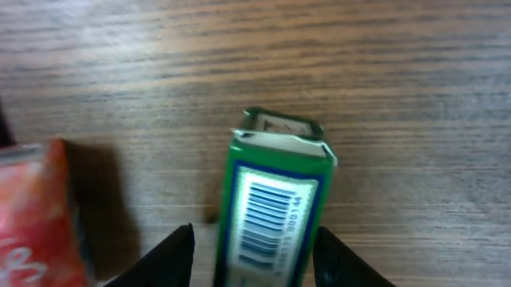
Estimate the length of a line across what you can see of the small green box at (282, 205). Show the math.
Real span ≈ 2.4 cm
Edges: (221, 194), (320, 212)
Span in the image = √((320 − 221)² + (212 − 194)²) = 101 px
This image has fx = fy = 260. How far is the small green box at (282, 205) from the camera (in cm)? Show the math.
Depth = focal length × real span / span in the image = 260 × 2.4 / 101 = 6.2 cm
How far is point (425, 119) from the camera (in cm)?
8.4
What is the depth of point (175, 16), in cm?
8.1
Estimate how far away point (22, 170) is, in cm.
7.7
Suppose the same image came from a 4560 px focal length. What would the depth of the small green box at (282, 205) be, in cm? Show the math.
Depth = focal length × real span / span in the image = 4560 × 2.4 / 101 = 108.4 cm
